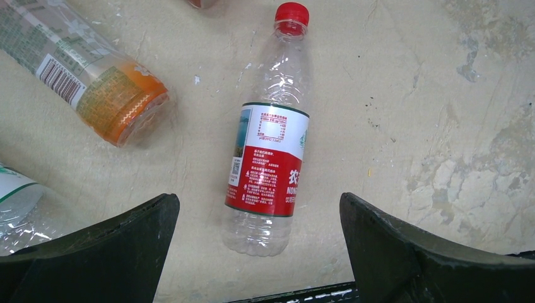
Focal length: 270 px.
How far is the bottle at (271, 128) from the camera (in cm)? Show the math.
True size ≈ 5.9 cm
Opposite edges: (239, 123), (306, 134)
Apparent size = √((306 − 239)² + (134 − 123)²) = 68 px
Distance from the camera = focal length × true size / apparent size = 270 × 5.9 / 68 = 23.4 cm
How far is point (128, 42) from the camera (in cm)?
25.3
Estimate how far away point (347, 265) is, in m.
0.31
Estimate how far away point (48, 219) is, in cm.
21.1
